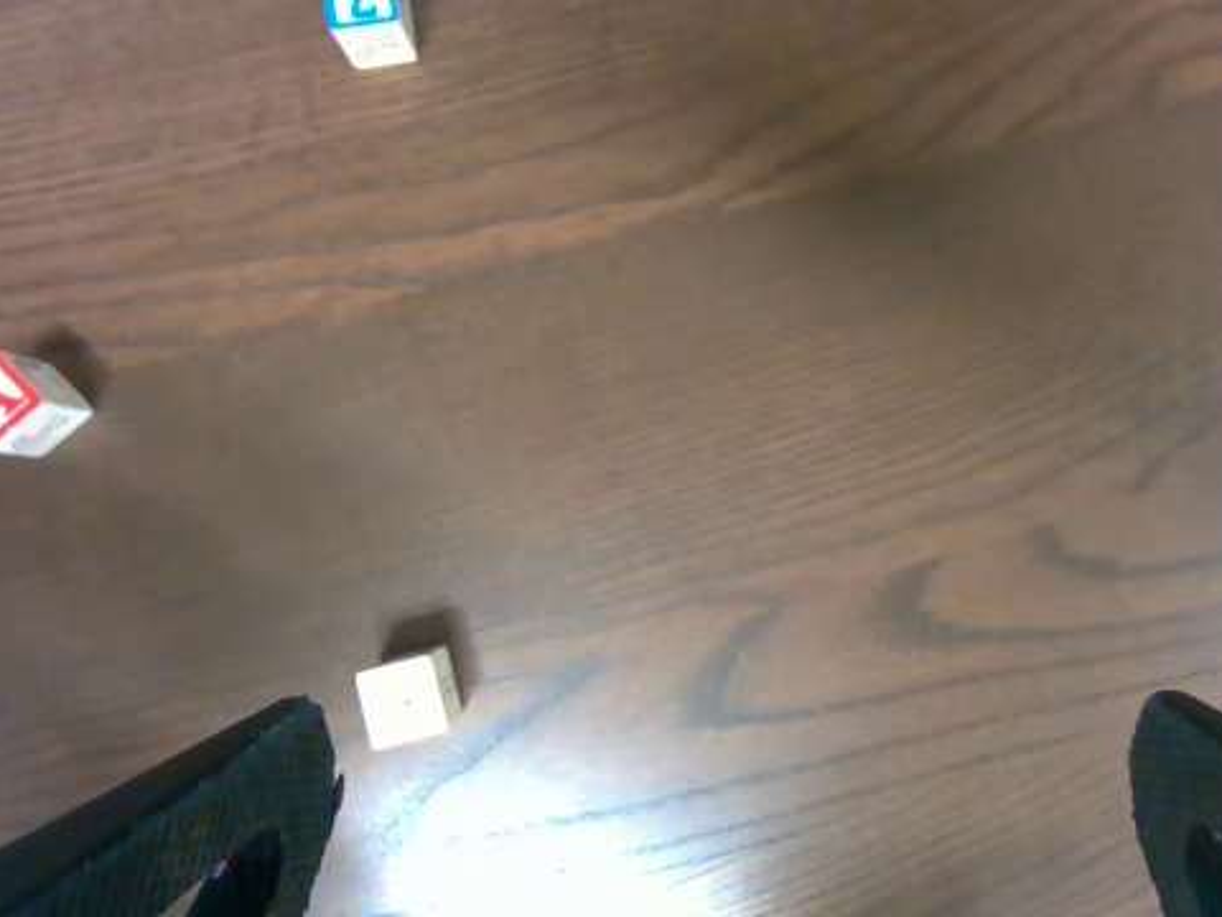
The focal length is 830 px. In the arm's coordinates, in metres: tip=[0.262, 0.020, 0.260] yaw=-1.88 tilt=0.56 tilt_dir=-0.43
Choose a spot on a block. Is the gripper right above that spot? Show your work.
Block: pixel (11, 403)
Going straight down, the gripper lands at: (678, 611)
Error right in the image ≈ -0.262 m
Error up in the image ≈ 0.082 m
Image right, in the arm's axes = (cos(yaw), sin(yaw)) = (cos(-1.88), sin(-1.88)) = (-0.304, -0.953)
Image up, in the arm's axes = (-sin(yaw), cos(yaw)) = (0.953, -0.304)
Move = error right * image right + error up * image up = -0.262 * (-0.304, -0.953) + 0.082 * (0.953, -0.304) = (0.158, 0.225) m
New position = tip + move = (0.262, 0.020) + (0.158, 0.225) = (0.420, 0.245) m
Distance to move = sqrt(0.158^2 + 0.225^2) = 0.275 m
Lined up (within 0.02 m)? 0.275 >= 0.02, so no
